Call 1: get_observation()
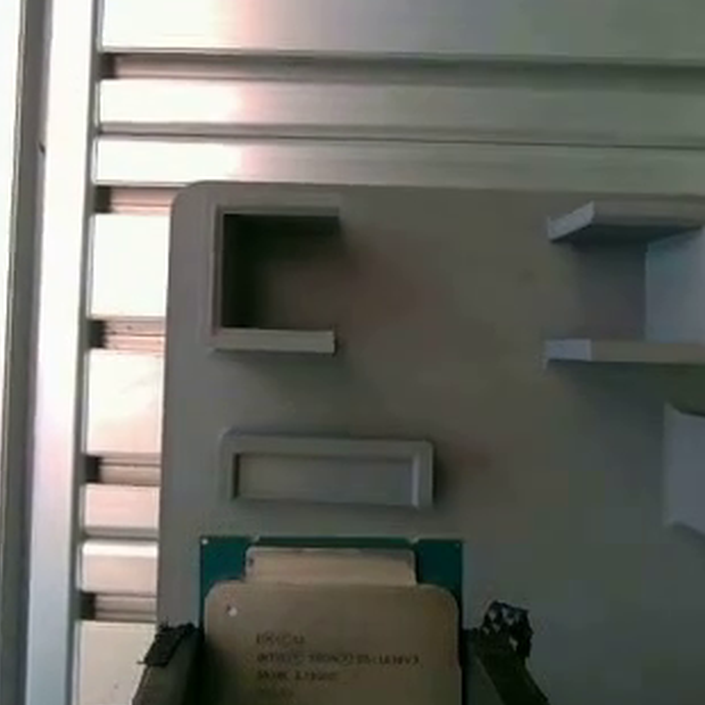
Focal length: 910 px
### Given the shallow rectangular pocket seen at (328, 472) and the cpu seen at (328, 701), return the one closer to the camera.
Closer: the cpu

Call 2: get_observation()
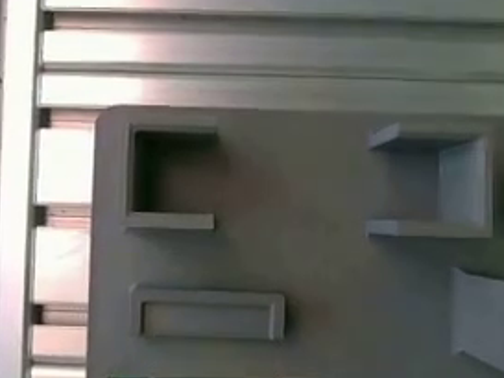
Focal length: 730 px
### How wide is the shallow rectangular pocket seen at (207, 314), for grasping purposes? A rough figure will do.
Close to 18 mm.

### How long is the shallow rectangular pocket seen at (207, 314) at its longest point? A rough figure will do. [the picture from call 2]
Roughly 58 mm.

